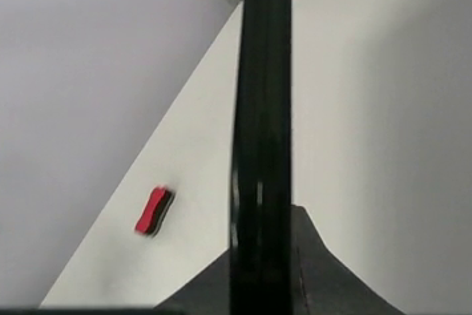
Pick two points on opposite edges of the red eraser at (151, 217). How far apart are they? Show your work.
Real size ≈ 6.9 cm
Opposite edges: (144, 234), (165, 188)
Size in the image = √((165 - 144)² + (234 - 188)²) = 51 px
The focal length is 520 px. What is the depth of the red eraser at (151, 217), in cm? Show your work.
Depth = focal length · real size / size in the image = 520 · 6.9 / 51 = 70.4 cm
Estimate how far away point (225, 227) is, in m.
0.599
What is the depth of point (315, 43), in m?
0.692
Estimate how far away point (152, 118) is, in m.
0.989
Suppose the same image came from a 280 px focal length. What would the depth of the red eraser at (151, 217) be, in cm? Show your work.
Depth = focal length · real size / size in the image = 280 · 6.9 / 51 = 37.9 cm
